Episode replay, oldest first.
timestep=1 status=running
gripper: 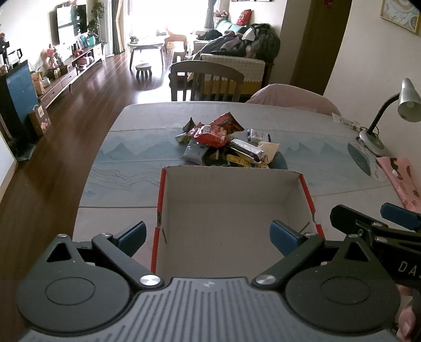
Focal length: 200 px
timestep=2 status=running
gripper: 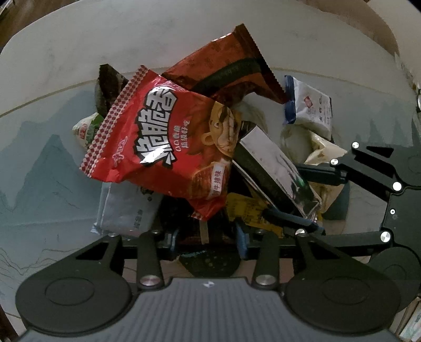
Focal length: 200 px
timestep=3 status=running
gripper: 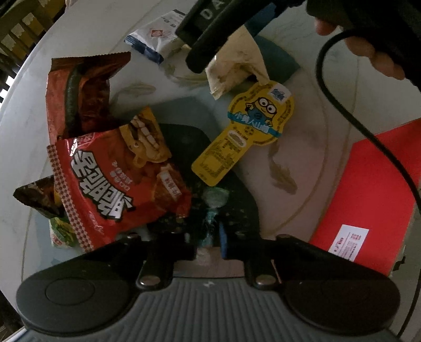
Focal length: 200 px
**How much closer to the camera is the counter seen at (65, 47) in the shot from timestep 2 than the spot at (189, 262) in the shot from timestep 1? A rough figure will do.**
18 cm

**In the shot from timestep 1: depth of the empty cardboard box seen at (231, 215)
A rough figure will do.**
40 cm

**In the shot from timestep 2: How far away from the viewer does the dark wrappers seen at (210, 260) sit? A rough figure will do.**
17 cm

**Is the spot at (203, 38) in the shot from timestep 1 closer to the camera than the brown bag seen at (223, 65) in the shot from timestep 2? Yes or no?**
no

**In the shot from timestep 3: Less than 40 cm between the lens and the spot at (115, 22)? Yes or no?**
yes

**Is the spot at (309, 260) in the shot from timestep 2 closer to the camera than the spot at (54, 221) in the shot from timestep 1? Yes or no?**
yes

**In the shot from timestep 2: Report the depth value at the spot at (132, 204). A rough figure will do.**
13 cm

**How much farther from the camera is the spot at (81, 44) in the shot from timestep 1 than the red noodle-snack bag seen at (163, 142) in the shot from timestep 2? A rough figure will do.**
243 cm

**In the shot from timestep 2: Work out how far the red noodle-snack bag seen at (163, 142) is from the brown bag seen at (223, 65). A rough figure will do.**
8 cm

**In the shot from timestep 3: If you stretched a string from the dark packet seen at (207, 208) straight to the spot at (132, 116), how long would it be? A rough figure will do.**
11 cm

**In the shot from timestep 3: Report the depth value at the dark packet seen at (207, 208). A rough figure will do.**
16 cm

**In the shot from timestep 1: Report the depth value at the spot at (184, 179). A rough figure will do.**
37 cm

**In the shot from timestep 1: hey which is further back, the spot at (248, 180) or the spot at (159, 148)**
the spot at (159, 148)

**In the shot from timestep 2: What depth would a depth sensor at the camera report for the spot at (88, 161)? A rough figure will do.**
10 cm

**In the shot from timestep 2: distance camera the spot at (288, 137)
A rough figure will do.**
19 cm

